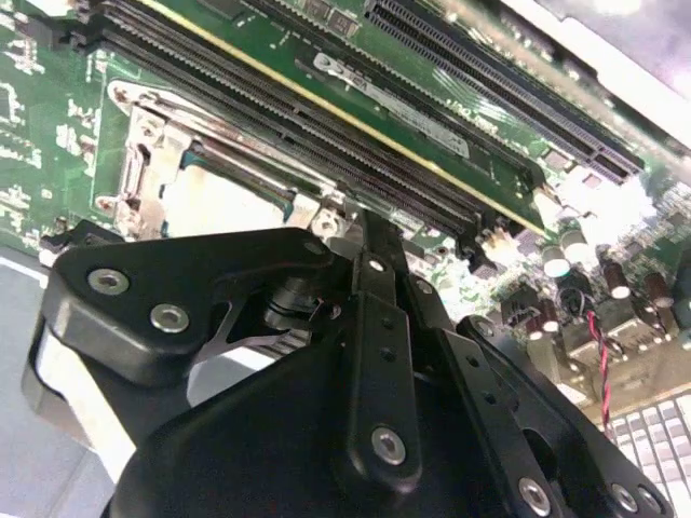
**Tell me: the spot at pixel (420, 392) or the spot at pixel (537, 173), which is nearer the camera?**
Should be the spot at pixel (420, 392).

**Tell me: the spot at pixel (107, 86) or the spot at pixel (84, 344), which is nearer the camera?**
Should be the spot at pixel (84, 344).

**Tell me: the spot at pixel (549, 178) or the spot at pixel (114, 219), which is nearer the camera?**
Should be the spot at pixel (549, 178).

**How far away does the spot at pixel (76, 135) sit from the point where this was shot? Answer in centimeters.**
15.8 centimetres from the camera.

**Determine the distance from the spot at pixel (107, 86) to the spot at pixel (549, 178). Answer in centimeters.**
15.0 centimetres

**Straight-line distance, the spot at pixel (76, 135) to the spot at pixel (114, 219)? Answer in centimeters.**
Approximately 3.8 centimetres.

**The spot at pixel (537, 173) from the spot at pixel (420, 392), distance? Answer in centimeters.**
approx 8.1 centimetres

